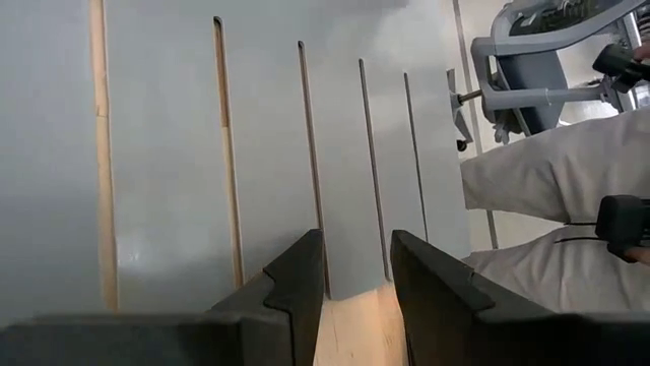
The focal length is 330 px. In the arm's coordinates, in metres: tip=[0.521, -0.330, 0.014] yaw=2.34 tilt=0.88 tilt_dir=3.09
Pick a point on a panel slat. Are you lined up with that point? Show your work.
Panel slat: at (48, 150)
Spot straight below the gripper: (336, 244)
Offset right in the picture ≈ -0.082 m
Offset up in the picture ≈ 0.018 m
Picture right, in the arm's axes = (cos(yaw), sin(yaw)) = (cos(2.34), sin(2.34)) = (-0.696, 0.718)
Picture up, in the arm's axes = (-sin(yaw), cos(yaw)) = (-0.718, -0.696)
Move = offset right × picture right + offset up × picture up = -0.082 × (-0.696, 0.718) + 0.018 × (-0.718, -0.696) = (0.044, -0.071) m
Goal = tip + move = (0.521, -0.330) + (0.044, -0.071) = (0.565, -0.401) m
Distance to move = √(0.044² + (-0.071)²) = 0.084 m
Lined up (within 0.02 m)? 0.084 ≥ 0.02, so no
